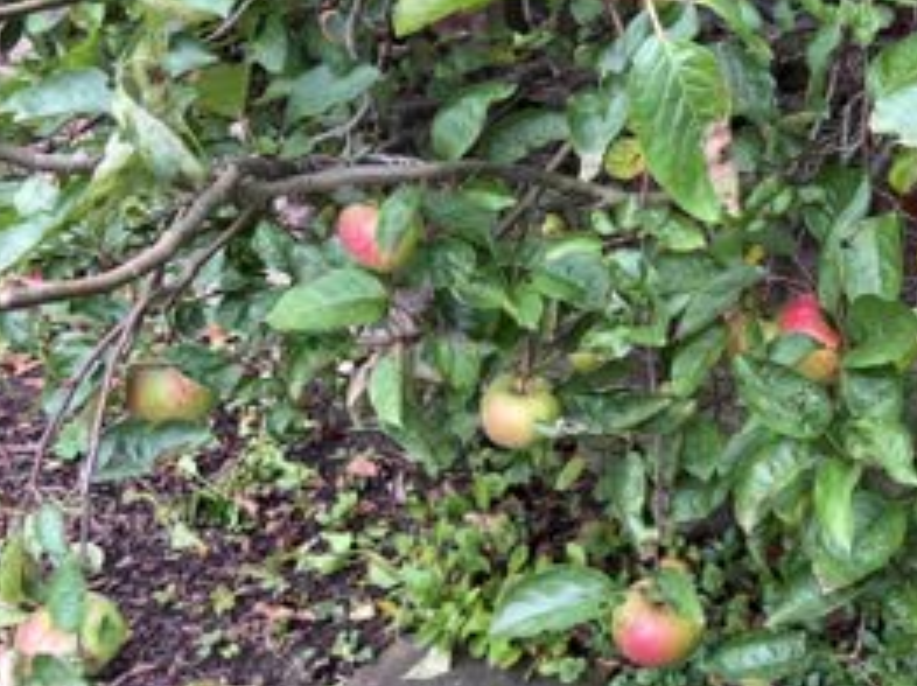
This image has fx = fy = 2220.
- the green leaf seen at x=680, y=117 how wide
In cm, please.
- 5.3 cm
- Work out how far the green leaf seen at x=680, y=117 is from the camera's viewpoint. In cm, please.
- 122.8 cm
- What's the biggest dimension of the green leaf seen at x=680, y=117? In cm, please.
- 10.0 cm
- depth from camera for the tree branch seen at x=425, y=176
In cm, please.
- 151.1 cm
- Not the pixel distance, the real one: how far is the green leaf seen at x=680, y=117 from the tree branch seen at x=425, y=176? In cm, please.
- 33.3 cm
